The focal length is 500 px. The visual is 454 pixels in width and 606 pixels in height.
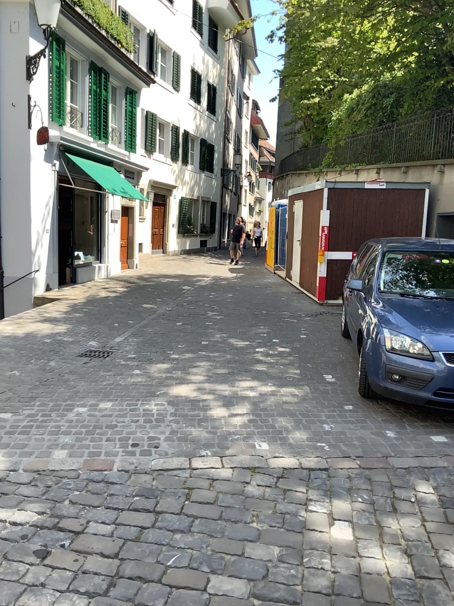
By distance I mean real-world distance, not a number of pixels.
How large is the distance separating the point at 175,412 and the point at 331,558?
6.63 feet

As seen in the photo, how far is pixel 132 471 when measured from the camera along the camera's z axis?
127 inches

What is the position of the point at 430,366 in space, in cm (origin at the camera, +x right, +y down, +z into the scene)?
(157, 51, 391)

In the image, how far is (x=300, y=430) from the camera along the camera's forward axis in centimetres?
394

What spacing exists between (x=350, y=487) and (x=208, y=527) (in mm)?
991

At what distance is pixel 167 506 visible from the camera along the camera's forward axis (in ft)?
9.25

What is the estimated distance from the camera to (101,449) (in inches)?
137

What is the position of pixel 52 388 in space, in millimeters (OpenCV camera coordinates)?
(-1605, 793, 4590)

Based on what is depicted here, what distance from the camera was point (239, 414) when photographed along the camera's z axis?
4.20 m

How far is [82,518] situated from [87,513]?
0.15ft

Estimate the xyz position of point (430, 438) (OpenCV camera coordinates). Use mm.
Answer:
(1556, 1050, 3869)

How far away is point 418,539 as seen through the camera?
2604mm

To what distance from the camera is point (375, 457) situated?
3562 millimetres

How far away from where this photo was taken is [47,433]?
3701mm

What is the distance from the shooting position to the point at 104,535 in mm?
2537

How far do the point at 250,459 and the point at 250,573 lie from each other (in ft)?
3.81
